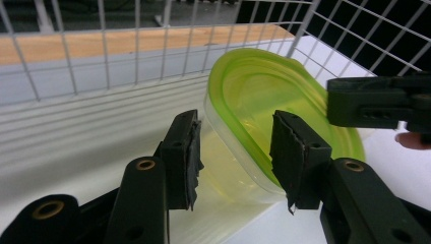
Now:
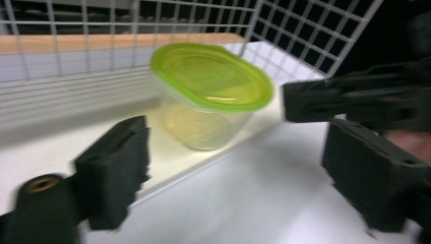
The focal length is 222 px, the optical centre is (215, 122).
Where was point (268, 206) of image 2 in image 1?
out of view
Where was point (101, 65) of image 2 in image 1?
[124, 76]
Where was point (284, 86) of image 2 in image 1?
moved
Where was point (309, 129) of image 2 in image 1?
[373, 161]
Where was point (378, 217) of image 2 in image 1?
on the gripper
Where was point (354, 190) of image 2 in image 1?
on the gripper
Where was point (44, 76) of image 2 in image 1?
[57, 94]
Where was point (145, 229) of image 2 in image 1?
out of view
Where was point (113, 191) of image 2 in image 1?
on the gripper
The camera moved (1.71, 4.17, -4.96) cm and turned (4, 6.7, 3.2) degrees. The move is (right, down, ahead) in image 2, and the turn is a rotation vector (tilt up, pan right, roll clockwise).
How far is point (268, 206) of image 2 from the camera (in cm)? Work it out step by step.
Same point in image 1: out of view, so can't triangulate
Depth by eye ≈ 19.2 cm
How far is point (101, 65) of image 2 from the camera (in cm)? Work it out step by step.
Same point in image 1: (124, 76)
Lens distortion: small
With the camera's turn undone = (124, 76) rotated by (-4, -6.7, -3.2) degrees = (91, 96)
Disparity in y = 96 − 65 = 31 px
Pixels from centre = 96 − 122 = -26 px
Depth = (focal length × move down − pixels from centre × move ahead) ÷ disparity = (222 × 4.17 − (-26) × (-4.96)) ÷ 31 = (925.74 − 128.96) ÷ 31 = 796.78 ÷ 31 = 25.7 cm
